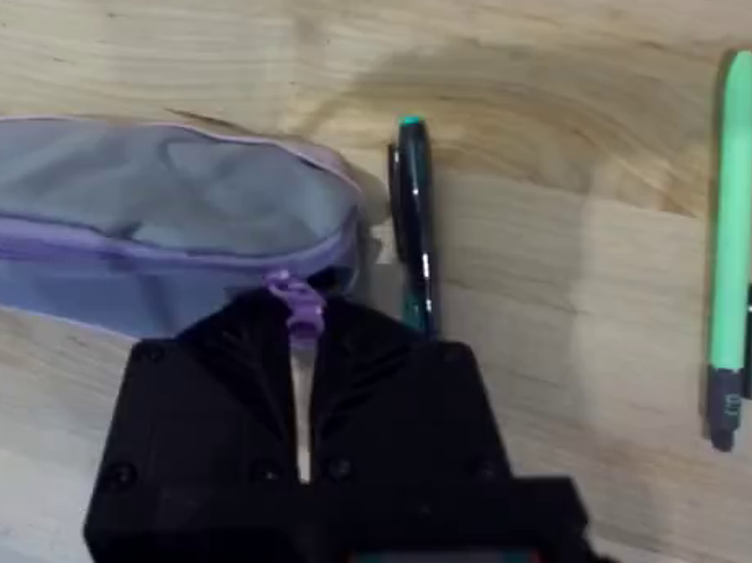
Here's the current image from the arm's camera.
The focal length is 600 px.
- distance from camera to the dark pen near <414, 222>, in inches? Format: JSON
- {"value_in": 9.3}
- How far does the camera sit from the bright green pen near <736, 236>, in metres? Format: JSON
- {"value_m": 0.213}
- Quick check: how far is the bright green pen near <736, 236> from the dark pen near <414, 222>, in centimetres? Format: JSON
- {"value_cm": 11.4}
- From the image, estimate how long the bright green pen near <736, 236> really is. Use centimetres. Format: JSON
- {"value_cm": 14.8}
